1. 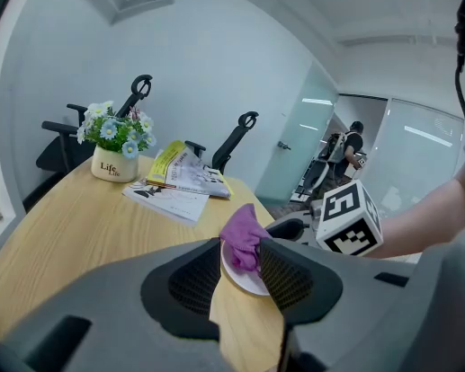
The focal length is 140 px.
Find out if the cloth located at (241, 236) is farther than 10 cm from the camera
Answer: yes
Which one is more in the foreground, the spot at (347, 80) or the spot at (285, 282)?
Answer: the spot at (285, 282)
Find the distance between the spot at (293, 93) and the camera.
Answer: 150.0 cm
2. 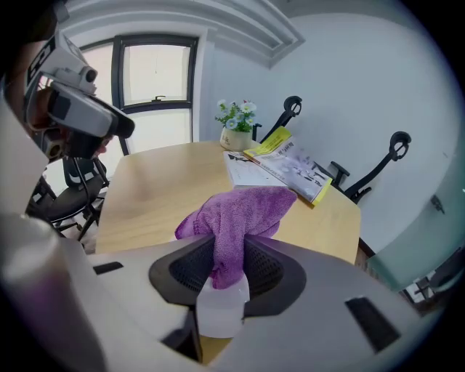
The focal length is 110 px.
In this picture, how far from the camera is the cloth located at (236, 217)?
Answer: 9.9 cm
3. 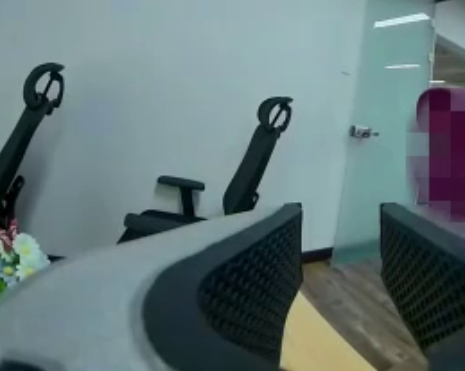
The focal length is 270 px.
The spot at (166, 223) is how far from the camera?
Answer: 105.6 cm
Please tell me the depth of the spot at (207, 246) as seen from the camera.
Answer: 9.4 cm
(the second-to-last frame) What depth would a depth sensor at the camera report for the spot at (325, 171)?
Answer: 65.3 cm
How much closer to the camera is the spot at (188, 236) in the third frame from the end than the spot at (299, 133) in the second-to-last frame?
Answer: 89.1 cm
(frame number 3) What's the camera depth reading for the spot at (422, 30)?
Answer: 167.8 cm
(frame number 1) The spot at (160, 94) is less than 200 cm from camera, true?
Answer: yes
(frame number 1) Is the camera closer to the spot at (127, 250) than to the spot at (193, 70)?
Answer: yes
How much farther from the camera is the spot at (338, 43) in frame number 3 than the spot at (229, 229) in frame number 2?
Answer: 144.6 cm
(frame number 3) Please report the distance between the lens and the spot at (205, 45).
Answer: 137.7 cm
